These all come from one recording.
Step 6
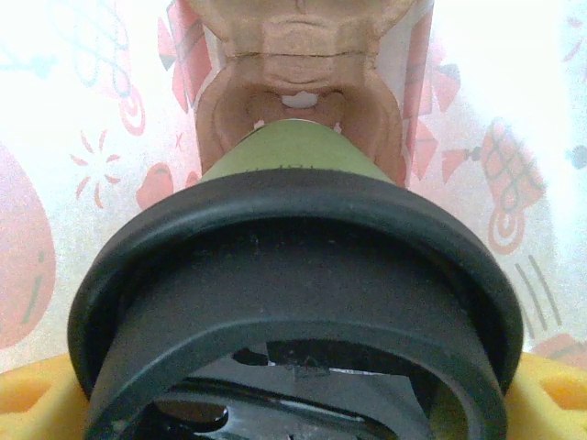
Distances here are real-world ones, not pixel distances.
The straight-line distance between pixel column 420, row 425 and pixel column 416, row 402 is 0.3 inches.
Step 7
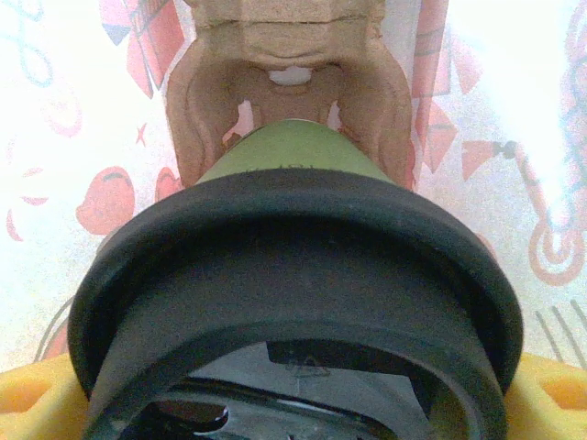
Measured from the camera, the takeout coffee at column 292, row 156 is 3.8 inches away.
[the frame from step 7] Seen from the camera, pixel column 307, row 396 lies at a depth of 2.8 inches.
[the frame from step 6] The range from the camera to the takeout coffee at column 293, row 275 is 2.1 inches.
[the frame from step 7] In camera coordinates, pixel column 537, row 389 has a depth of 2.6 inches.
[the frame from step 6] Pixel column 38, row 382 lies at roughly 2.8 inches from the camera.
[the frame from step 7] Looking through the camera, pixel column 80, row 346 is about 2.7 inches away.
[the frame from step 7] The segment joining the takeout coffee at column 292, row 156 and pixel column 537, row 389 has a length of 2.9 inches.
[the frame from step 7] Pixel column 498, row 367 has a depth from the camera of 2.8 inches.
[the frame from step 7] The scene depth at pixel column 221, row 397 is 2.6 inches.
